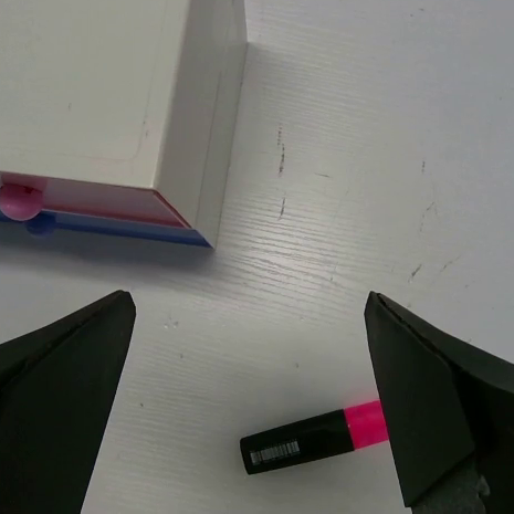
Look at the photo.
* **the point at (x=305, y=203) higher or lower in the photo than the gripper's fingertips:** higher
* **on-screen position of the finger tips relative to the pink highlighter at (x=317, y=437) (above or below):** above
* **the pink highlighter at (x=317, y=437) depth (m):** 0.282
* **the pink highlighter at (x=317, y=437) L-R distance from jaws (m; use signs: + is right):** 0.040
